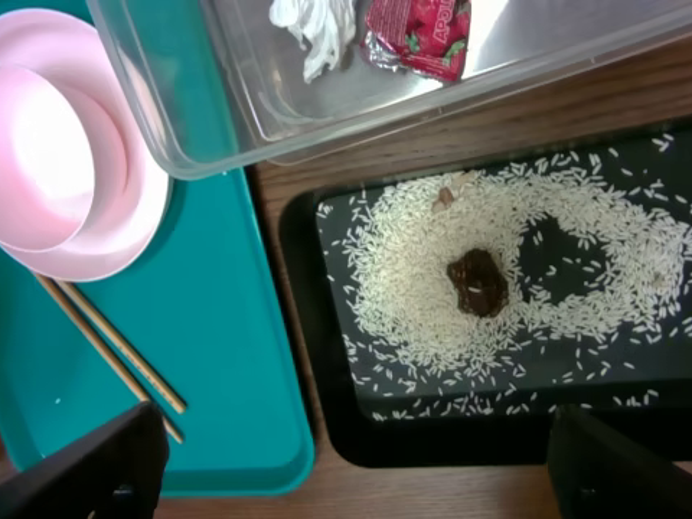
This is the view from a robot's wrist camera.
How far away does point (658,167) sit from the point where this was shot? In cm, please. 25.2 centimetres.
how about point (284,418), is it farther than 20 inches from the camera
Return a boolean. False
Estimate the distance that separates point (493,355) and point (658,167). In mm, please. 145 millimetres.
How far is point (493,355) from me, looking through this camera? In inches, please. 12.0 inches.
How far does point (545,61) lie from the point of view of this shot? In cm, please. 25.2 centimetres.
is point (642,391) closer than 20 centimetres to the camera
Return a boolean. False
